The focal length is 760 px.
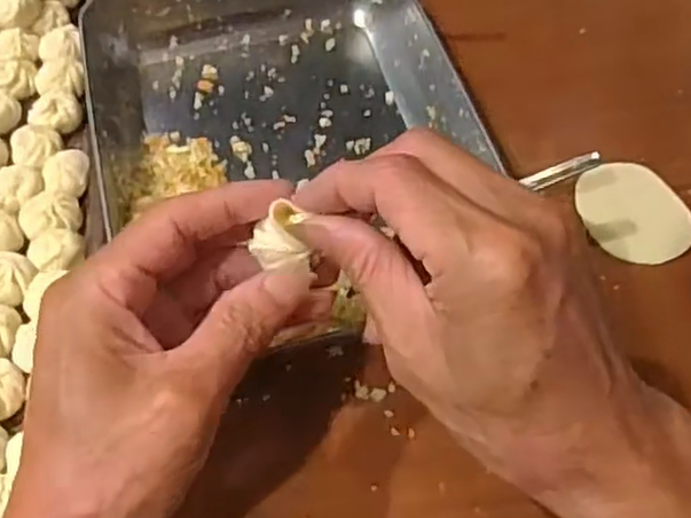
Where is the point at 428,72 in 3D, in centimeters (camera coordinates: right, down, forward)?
(4.9, -11.0, 44.1)

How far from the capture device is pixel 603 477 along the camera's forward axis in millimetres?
240

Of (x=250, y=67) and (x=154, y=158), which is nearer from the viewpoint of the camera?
(x=154, y=158)

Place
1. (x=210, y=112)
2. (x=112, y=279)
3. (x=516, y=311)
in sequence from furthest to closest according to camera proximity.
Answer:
(x=210, y=112)
(x=112, y=279)
(x=516, y=311)

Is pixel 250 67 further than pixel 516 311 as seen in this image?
Yes

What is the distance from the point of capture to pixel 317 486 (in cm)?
34.8

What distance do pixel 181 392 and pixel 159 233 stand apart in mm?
56

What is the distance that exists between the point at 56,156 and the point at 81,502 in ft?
0.73

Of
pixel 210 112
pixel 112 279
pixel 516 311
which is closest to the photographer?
pixel 516 311

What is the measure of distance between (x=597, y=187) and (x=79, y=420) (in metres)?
0.31

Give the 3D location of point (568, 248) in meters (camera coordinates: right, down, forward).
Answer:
(0.069, -0.003, 0.234)

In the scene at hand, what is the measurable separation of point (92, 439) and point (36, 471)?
0.02 m

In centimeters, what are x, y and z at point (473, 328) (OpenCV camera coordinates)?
(3.8, 2.0, 22.6)

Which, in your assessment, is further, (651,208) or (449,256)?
(651,208)

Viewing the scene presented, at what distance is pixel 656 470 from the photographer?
0.796 ft

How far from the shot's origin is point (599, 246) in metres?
0.42

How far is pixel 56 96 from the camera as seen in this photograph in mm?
428

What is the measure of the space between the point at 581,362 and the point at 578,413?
0.050 ft

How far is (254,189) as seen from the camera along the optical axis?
276mm

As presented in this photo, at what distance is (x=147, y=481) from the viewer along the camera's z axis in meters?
0.24

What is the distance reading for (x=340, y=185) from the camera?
0.836 ft

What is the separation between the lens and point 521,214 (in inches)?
9.24

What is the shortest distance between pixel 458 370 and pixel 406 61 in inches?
10.61
